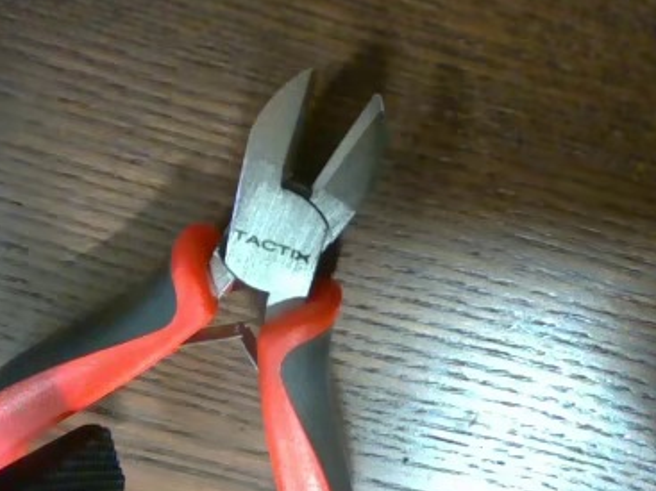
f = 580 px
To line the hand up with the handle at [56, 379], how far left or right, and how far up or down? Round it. 2 inches left; 1 inch up
